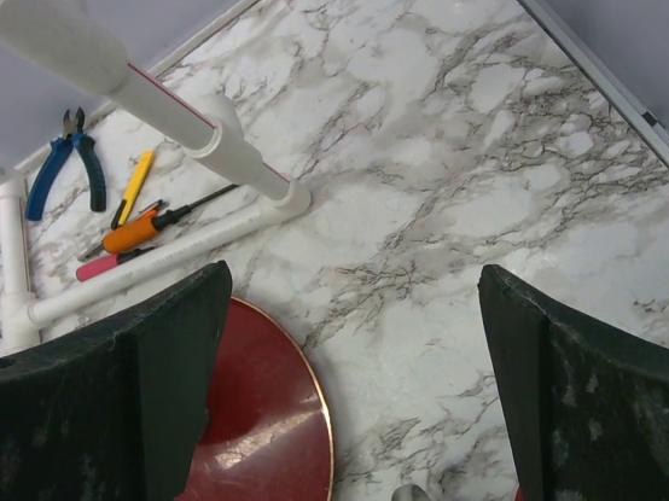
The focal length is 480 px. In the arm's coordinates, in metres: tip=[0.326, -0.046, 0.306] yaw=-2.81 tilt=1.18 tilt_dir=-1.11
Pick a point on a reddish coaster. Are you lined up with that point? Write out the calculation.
Reddish coaster: at (263, 449)
Where the gripper would land if lowered vertically: (466, 326)
Offset right in the picture ≈ -0.194 m
Offset up in the picture ≈ -0.107 m
Picture right, in the arm's axes = (cos(yaw), sin(yaw)) = (cos(-2.81), sin(-2.81)) = (-0.946, -0.326)
Picture up, in the arm's axes = (-sin(yaw), cos(yaw)) = (0.326, -0.946)
Move = offset right * picture right + offset up * picture up = -0.194 * (-0.946, -0.326) + (-0.107) * (0.326, -0.946) = (0.149, 0.164) m
New position = tip + move = (0.326, -0.046) + (0.149, 0.164) = (0.475, 0.118) m
Distance to move = sqrt(0.149^2 + 0.164^2) = 0.222 m
Lined up (within 0.02 m)? 0.222 >= 0.02, so no
